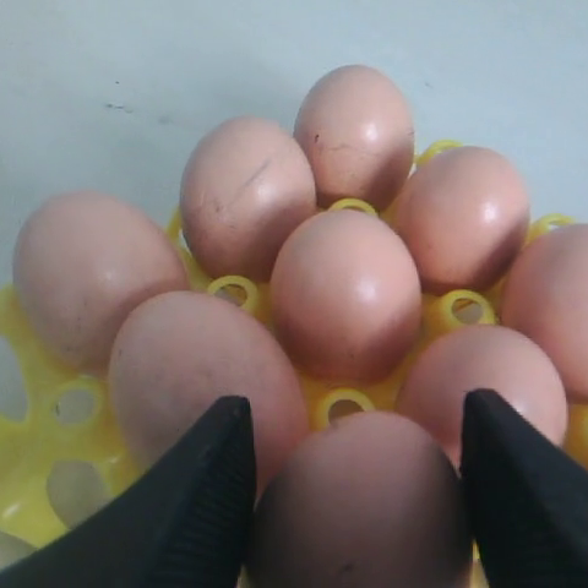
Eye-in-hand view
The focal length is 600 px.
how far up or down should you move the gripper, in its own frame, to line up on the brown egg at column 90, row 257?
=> 2.3cm up.
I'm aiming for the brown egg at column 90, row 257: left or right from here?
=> Left.
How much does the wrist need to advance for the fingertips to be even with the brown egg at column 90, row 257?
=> 4.2cm.
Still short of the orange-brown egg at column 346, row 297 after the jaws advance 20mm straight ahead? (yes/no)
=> Yes.
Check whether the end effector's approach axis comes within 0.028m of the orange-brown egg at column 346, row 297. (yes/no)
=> Yes.
